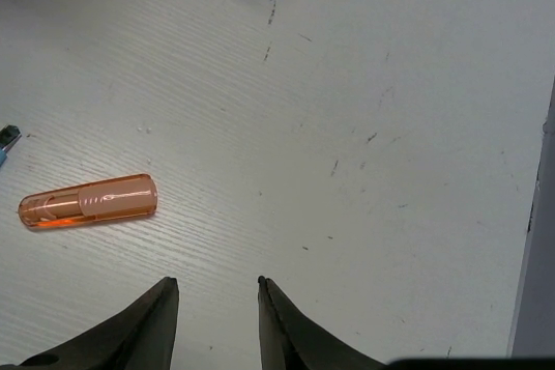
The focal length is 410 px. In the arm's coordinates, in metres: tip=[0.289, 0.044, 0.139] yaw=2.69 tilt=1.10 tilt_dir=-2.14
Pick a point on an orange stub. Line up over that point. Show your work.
Orange stub: pixel (89, 207)
Where the gripper would land: (180, 303)
Gap right in the picture ≈ -0.061 m
Gap up in the picture ≈ 0.058 m
Picture right, in the arm's axes = (cos(yaw), sin(yaw)) = (cos(2.69), sin(2.69)) = (-0.900, 0.436)
Picture up, in the arm's axes = (-sin(yaw), cos(yaw)) = (-0.436, -0.900)
Move = gap right * picture right + gap up * picture up = -0.061 * (-0.900, 0.436) + 0.058 * (-0.436, -0.900) = (0.030, -0.079) m
Target = tip + move = (0.289, 0.044) + (0.030, -0.079) = (0.319, -0.035) m
Length of the move = sqrt(0.030^2 + (-0.079)^2) = 0.085 m
Lined up to begin with (within 0.02 m)? 0.085 >= 0.02, so no
